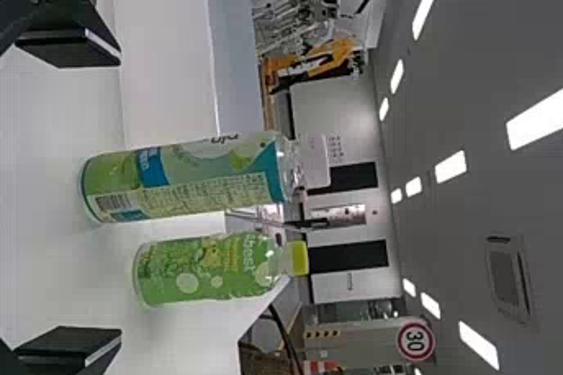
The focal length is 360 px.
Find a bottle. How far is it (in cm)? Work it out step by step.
Position in the image: (223, 266)
Edge pixels: (133, 277), (307, 257)
Size in the image = √((307 − 133)² + (277 − 257)²) = 175 px
Actual size ≈ 15.1 cm
Distance from the camera = focal length × actual size ÷ size in the image = 360 × 15.1 ÷ 175 = 31.1 cm
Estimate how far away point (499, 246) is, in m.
2.904
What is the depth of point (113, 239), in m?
0.287
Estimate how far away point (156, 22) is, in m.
0.330
